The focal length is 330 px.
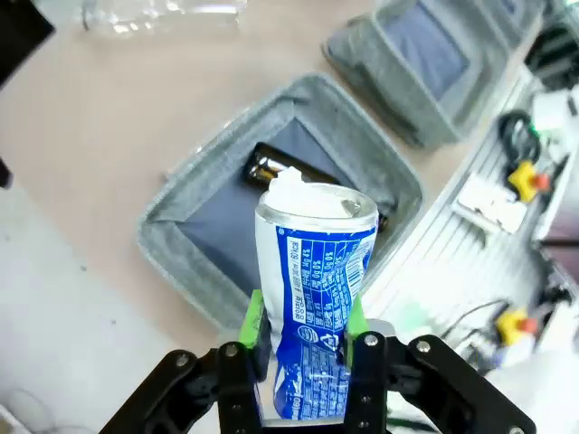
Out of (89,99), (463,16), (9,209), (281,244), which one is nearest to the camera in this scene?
(281,244)

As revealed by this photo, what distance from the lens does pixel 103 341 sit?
44.12 inches

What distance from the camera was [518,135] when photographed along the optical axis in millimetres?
710

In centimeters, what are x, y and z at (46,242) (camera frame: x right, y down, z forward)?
(-98.0, 8.3, 107.0)

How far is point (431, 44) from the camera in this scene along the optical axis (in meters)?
0.488

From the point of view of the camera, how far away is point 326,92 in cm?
37.4

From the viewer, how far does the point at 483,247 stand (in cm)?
67.2

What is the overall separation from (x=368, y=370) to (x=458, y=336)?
643mm

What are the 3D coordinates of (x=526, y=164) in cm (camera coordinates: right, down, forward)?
(59.2, -14.5, 66.5)

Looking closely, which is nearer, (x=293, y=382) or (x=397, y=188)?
(x=293, y=382)

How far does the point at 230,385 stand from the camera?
8.9cm

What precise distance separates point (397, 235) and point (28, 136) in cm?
50.9

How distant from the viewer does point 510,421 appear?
0.198 ft

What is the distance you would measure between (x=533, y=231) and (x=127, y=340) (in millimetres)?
1449

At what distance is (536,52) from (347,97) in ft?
7.319

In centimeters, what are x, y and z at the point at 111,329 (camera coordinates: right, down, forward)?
(-70.9, 42.9, 113.1)

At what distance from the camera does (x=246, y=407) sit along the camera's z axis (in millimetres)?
80

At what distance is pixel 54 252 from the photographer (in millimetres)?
1079

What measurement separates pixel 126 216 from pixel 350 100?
1.001 ft

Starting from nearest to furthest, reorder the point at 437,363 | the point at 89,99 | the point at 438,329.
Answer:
the point at 437,363 < the point at 89,99 < the point at 438,329

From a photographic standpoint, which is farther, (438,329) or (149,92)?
(438,329)

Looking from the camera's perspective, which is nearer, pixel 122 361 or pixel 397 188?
pixel 397 188

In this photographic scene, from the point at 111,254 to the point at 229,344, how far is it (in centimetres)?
32.7
